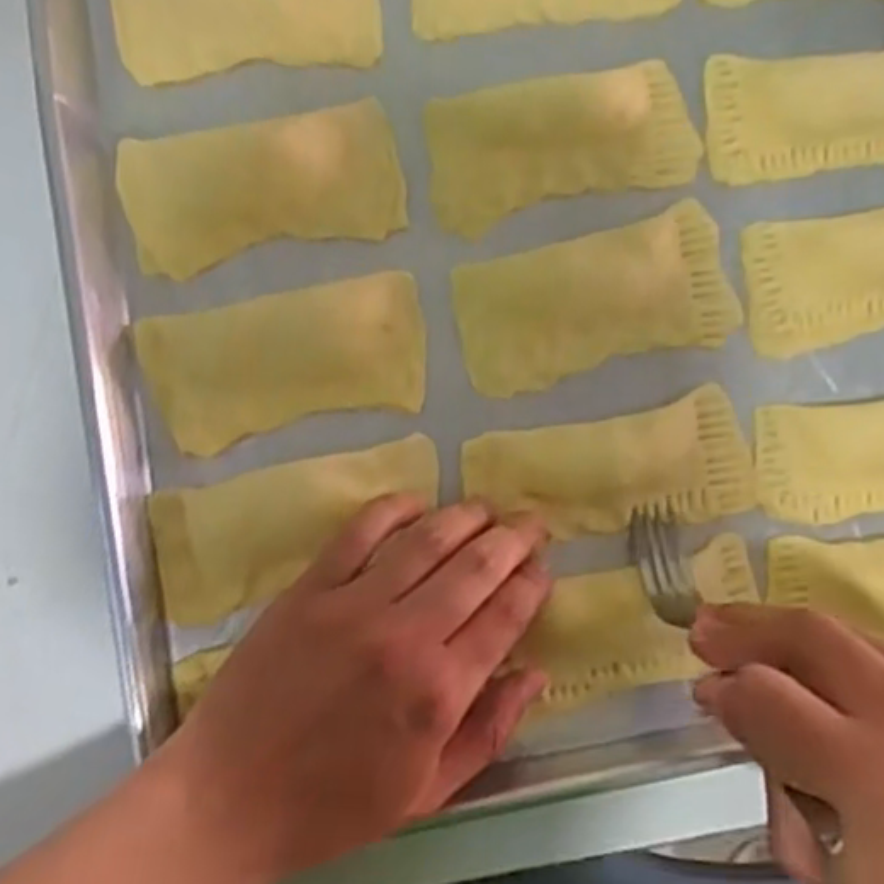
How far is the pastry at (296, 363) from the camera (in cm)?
42.3
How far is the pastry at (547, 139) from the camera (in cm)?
44.7
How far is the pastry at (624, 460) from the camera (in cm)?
43.9
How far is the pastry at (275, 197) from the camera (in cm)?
42.9
